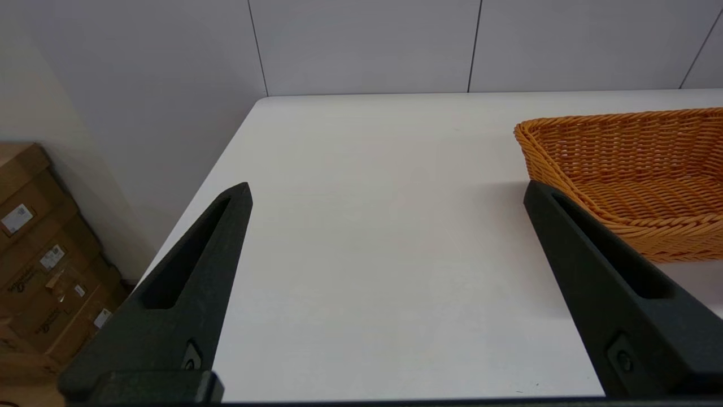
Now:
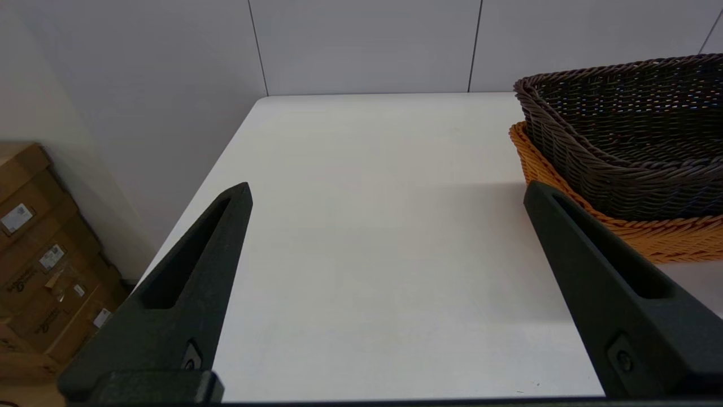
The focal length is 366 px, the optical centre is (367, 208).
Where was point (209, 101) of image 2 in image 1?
[210, 101]
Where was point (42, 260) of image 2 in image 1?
[42, 260]
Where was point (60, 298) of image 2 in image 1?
[60, 299]
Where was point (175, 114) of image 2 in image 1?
[176, 114]
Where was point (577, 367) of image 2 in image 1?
[580, 366]
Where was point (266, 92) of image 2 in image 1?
[267, 93]
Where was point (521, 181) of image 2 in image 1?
[525, 180]
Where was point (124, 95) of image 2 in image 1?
[125, 95]
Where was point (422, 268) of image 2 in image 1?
[424, 267]
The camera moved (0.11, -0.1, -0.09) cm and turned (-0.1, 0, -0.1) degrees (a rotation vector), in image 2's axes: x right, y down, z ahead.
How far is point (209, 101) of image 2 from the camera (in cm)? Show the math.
Match in image 1: (210, 101)
Lens distortion: small
Without the rotation = (210, 101) rotated by (0.1, 0, 0.1) degrees = (210, 100)
Disparity in x = 210 - 209 = 1 px, too small to triangulate
Depth by eye: about 72.9 cm
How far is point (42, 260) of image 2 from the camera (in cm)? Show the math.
Match in image 1: (42, 260)
Lens distortion: small
Without the rotation = (42, 260) rotated by (0.1, 0, 0.1) degrees = (42, 259)
Disparity in y = 259 - 260 = -1 px, too small to triangulate
Depth by eye: about 84.5 cm
